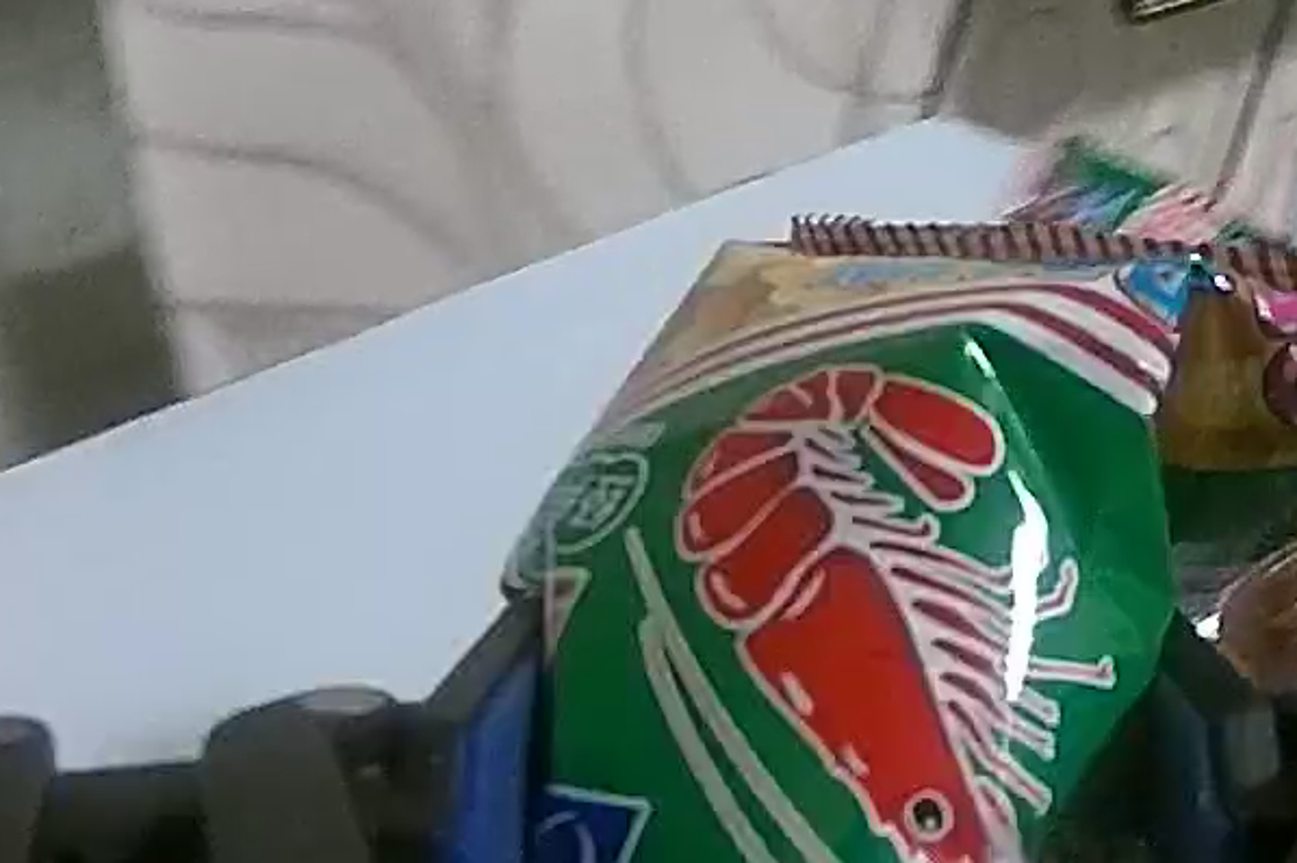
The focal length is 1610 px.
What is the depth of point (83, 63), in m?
0.44
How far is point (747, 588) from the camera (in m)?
0.12
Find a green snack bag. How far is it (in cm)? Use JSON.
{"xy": [855, 571], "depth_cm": 11.5}
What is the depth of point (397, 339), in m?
0.46
